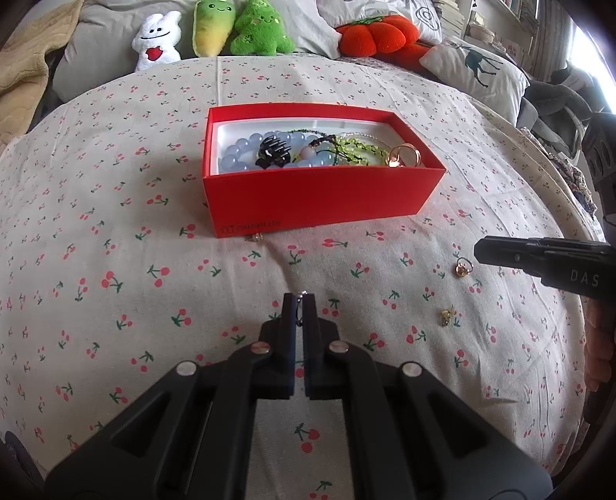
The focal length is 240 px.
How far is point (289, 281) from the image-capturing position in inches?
5.78

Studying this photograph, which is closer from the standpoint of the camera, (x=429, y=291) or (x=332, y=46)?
(x=429, y=291)

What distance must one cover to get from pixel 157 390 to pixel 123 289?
9.7 cm

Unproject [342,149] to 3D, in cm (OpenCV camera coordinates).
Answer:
(3.3, -6.9, 16.6)

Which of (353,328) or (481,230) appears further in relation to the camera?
(481,230)

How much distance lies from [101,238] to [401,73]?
647mm

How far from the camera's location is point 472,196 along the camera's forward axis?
22.7cm

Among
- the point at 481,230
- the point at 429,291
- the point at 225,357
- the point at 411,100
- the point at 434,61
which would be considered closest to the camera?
the point at 225,357

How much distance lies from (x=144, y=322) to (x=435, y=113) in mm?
538

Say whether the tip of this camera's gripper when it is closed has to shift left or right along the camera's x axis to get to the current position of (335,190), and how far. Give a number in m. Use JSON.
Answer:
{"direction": "right", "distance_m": 0.025}

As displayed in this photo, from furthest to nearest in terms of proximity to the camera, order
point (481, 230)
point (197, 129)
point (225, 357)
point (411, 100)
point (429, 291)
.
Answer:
point (411, 100) > point (197, 129) > point (481, 230) > point (429, 291) > point (225, 357)

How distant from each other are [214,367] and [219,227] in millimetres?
100

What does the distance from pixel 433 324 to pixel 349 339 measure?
63 mm

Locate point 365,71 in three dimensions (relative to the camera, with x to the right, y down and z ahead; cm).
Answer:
(14.4, -36.3, 39.2)

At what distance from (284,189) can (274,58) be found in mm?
356

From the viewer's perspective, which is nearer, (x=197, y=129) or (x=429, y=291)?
(x=429, y=291)

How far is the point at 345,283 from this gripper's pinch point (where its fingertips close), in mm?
37

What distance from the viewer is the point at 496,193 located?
0.25 metres

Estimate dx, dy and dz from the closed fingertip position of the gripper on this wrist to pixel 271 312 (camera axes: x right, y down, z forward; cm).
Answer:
(-1.5, 0.6, 0.2)

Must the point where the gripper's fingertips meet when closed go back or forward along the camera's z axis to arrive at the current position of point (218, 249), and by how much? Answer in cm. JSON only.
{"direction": "forward", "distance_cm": 2.1}

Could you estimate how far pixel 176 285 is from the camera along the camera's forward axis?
0.424 feet

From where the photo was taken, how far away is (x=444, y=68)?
514 millimetres

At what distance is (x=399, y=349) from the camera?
0.406 ft

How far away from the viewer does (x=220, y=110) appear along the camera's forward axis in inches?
6.50

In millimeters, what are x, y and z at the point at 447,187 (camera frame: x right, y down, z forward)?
(175, -64, 231)

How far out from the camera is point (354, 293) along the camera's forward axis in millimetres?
144

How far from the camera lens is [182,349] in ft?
0.36
